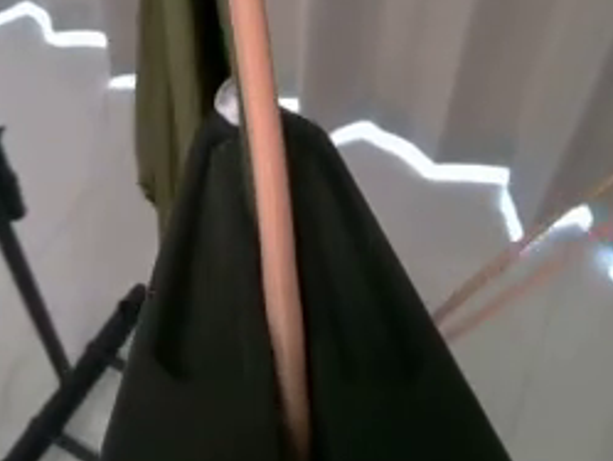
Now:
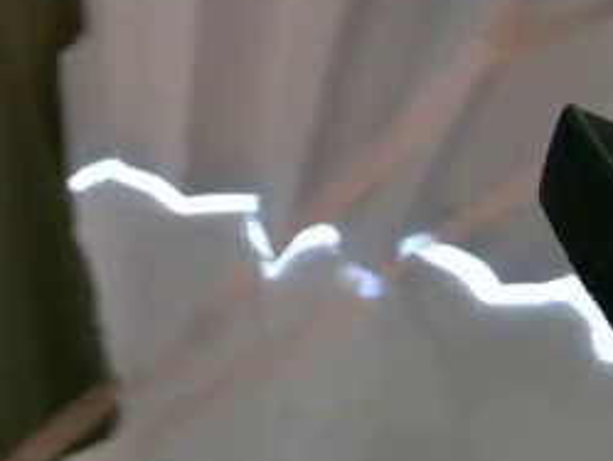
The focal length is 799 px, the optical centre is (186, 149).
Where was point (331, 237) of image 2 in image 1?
[586, 220]
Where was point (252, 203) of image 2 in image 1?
[504, 176]
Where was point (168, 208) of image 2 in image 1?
[417, 172]
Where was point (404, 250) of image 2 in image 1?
out of view
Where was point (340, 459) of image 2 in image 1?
[579, 437]
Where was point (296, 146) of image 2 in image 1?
[564, 120]
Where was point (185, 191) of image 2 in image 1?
[437, 158]
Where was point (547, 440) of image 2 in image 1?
out of view
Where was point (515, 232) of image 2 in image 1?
out of view
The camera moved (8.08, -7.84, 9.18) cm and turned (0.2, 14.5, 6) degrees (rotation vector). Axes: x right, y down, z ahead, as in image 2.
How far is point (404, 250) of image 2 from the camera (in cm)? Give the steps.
Match in image 1: out of view, so can't triangulate
Estimated depth ≈ 135.0 cm
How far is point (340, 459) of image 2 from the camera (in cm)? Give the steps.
Match in image 1: (579, 437)
Lens distortion: too large to triangulate
Estimated depth ≈ 114.6 cm
